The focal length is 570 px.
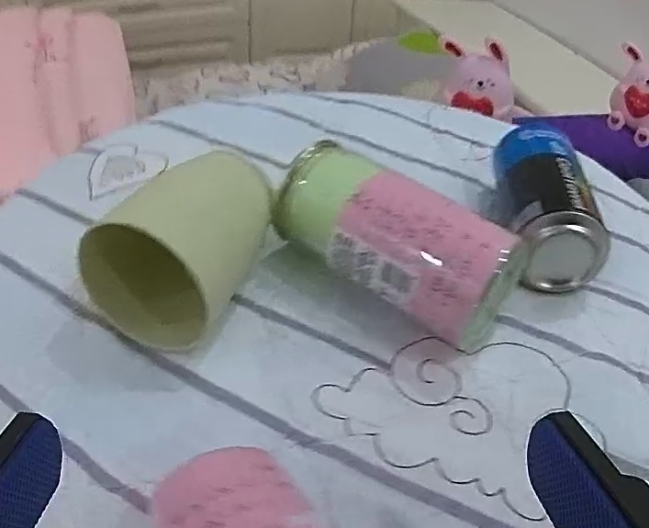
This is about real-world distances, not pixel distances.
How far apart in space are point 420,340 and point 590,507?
0.717 ft

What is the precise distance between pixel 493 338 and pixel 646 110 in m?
0.729

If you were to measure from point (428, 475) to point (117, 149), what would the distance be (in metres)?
0.333

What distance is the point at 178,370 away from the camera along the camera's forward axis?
0.898 ft

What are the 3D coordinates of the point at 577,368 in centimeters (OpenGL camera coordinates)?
(14.2, -5.9, -29.1)

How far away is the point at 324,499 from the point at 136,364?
118 mm

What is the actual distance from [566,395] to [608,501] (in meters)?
0.218

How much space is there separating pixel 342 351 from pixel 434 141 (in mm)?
241

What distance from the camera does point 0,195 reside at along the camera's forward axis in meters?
0.690

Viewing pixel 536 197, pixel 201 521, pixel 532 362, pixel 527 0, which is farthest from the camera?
pixel 527 0

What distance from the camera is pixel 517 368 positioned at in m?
0.290

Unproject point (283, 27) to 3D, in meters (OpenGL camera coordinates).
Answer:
(-0.146, 0.877, -1.967)

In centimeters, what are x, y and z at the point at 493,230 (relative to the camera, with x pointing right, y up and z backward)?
(8.5, 1.6, -27.6)

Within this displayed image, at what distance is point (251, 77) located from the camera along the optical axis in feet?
5.066

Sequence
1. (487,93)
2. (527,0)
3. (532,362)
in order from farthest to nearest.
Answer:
(527,0)
(487,93)
(532,362)

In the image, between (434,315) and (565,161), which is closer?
(434,315)

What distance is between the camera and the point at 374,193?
29.3cm

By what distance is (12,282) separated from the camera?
1.006 feet

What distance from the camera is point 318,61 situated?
1659mm

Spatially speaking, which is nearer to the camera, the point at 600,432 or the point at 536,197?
the point at 600,432

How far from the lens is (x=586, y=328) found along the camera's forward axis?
0.315 metres

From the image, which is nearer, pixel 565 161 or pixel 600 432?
pixel 600 432

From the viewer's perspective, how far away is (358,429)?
257 mm
